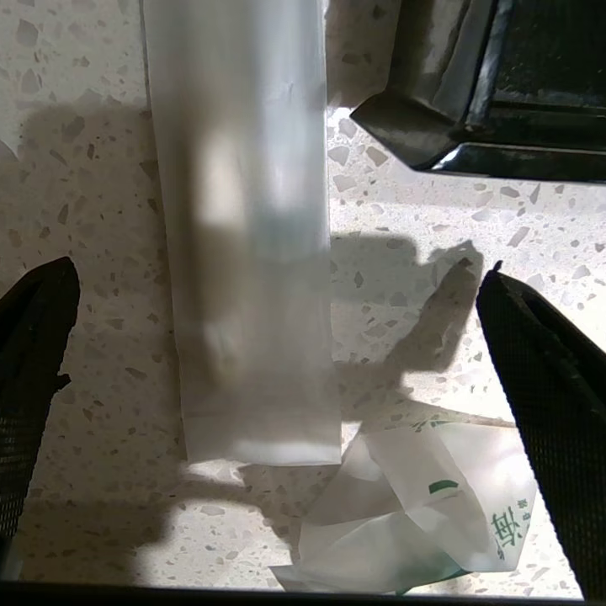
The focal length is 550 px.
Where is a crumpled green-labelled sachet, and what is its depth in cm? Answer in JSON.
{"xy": [427, 512], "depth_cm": 13.2}
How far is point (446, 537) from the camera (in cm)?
13.1
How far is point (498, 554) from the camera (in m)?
0.13
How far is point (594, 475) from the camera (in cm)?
8.1
